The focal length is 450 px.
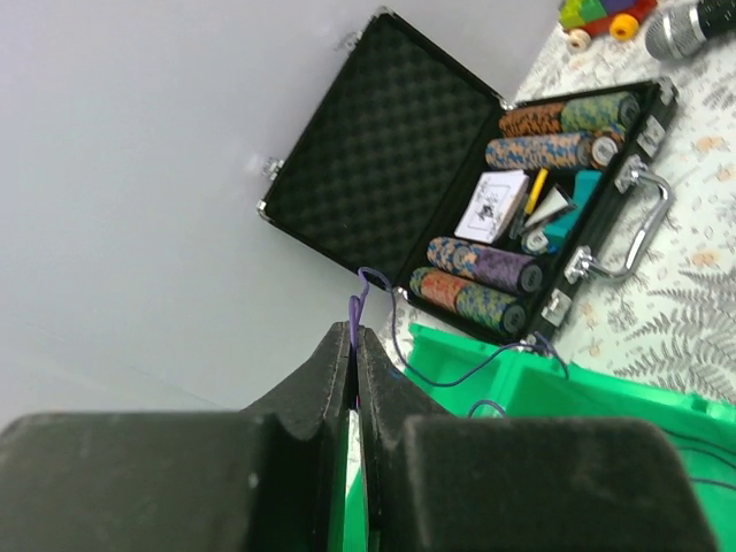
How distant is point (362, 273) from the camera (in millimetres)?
579

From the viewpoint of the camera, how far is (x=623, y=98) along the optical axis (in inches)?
16.87

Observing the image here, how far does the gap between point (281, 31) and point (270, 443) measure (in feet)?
1.96

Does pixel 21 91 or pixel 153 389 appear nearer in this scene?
pixel 21 91

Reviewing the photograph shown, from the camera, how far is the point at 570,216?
433mm

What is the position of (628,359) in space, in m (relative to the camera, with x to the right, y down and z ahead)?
(0.217, 0.064, 0.359)

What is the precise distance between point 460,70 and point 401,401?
0.59 m

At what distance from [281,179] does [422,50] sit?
0.25m

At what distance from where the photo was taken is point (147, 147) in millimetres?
505

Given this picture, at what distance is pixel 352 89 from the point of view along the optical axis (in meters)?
0.55

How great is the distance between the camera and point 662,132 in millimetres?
412

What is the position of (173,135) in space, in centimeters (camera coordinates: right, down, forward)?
(-21.2, -16.6, 51.2)

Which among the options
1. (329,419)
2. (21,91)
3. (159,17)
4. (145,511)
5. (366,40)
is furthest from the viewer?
(366,40)

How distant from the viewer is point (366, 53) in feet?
1.80

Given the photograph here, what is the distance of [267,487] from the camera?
0.102 feet

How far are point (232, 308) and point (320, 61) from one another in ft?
1.08

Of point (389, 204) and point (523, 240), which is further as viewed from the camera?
point (389, 204)
